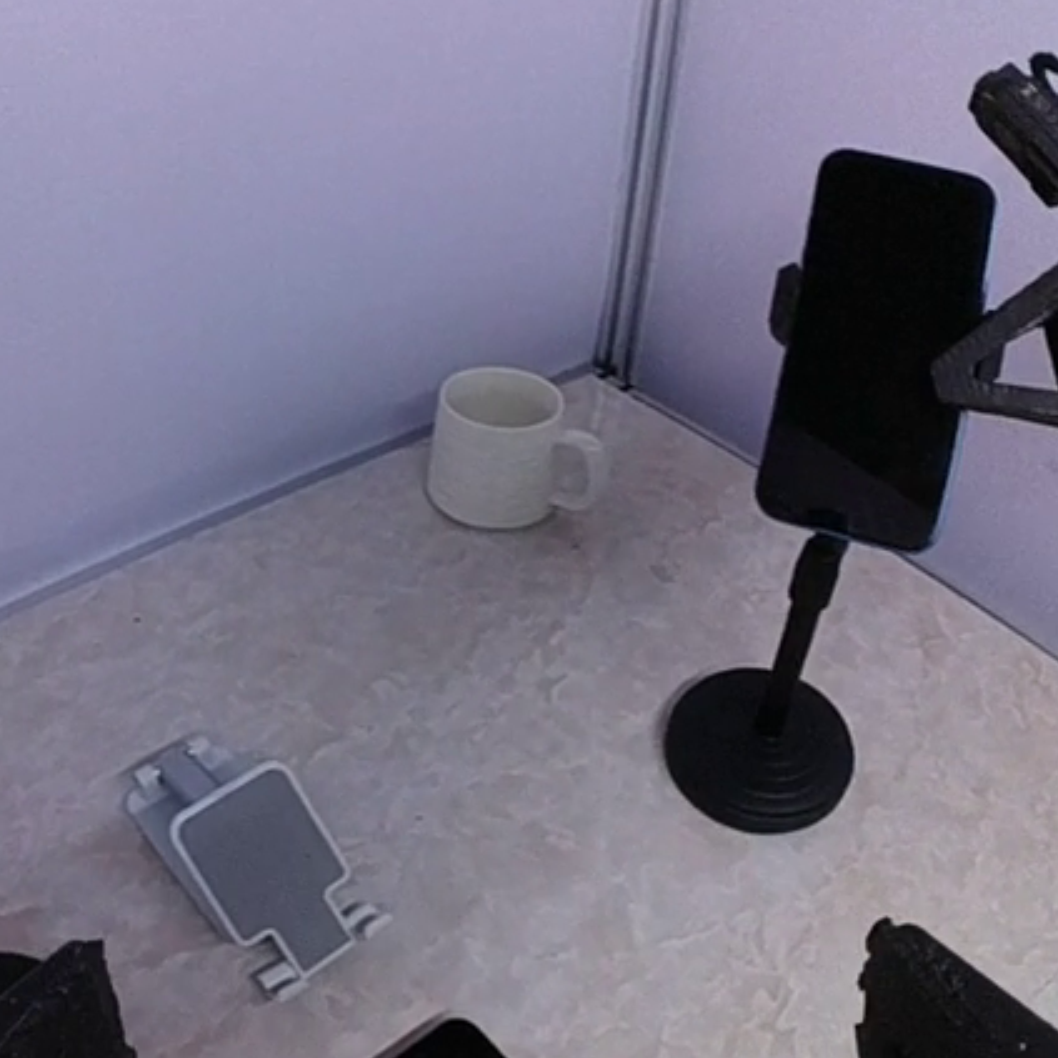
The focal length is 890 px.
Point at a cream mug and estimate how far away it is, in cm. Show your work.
Location: (501, 446)
Endpoints: (431, 448), (604, 448)
Size in the image = 604 − 431 = 173 px
Physical size ≈ 12.4 cm
Depth = focal length × physical size / size in the image = 890 × 12.4 / 173 = 63.8 cm
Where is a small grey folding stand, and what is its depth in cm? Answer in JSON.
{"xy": [258, 864], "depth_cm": 37.5}
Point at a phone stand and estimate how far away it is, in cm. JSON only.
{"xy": [759, 746], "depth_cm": 47.7}
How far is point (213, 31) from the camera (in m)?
0.462
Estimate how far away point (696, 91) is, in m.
0.711
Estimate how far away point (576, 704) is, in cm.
52.0
